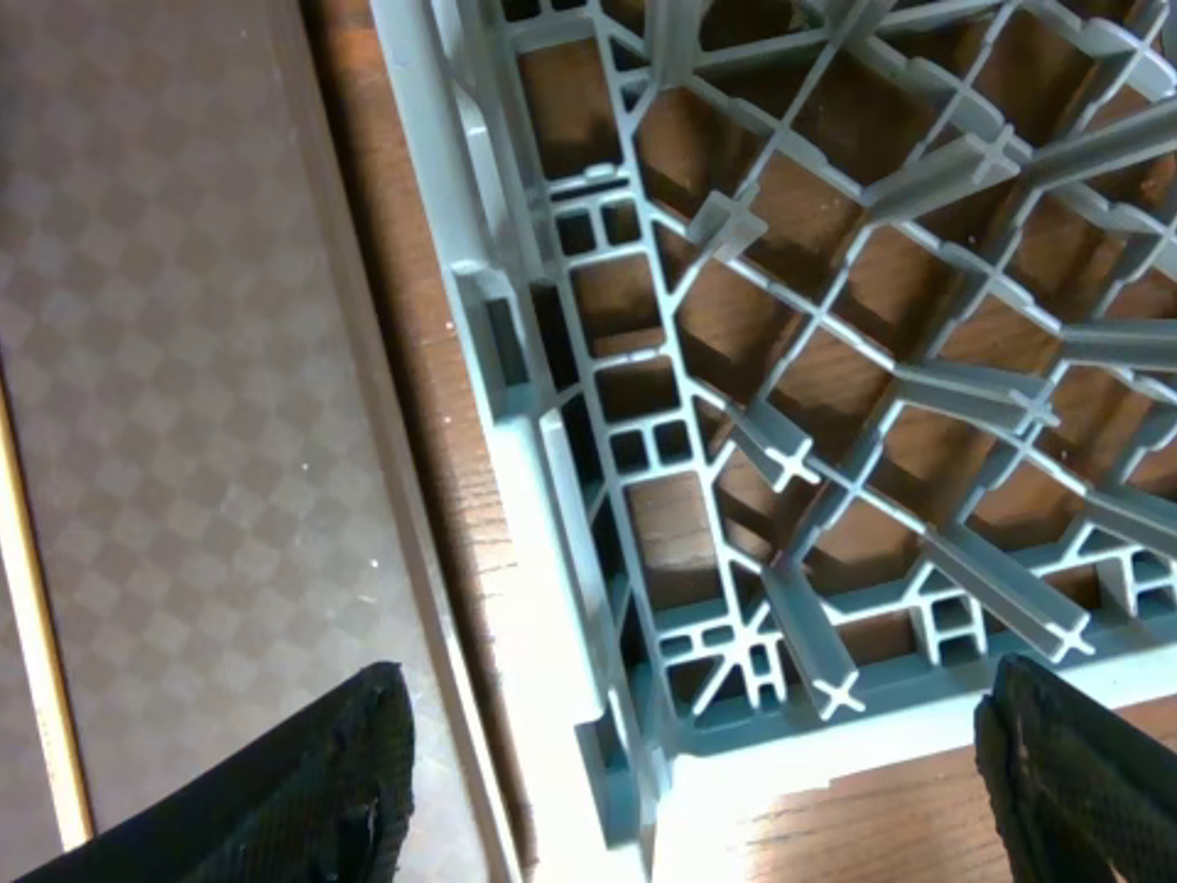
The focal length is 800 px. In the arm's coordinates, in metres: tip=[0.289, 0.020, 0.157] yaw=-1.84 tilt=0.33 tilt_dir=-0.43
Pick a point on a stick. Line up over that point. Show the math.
Stick: pixel (8, 491)
Where the gripper would land: (659, 494)
Offset right in the picture: about -0.205 m
Offset up in the picture: about 0.000 m
Picture right, in the arm's axes = (cos(yaw), sin(yaw)) = (cos(-1.84), sin(-1.84)) = (-0.266, -0.964)
Picture up, in the arm's axes = (-sin(yaw), cos(yaw)) = (0.964, -0.266)
Move = offset right * picture right + offset up * picture up = -0.205 * (-0.266, -0.964) + 0.000 * (0.964, -0.266) = (0.055, 0.198) m
Goal = tip + move = (0.289, 0.020) + (0.055, 0.198) = (0.344, 0.218) m
Distance to move = sqrt(0.055^2 + 0.198^2) = 0.205 m
Lined up already (within 0.02 m)? 0.205 >= 0.02, so no
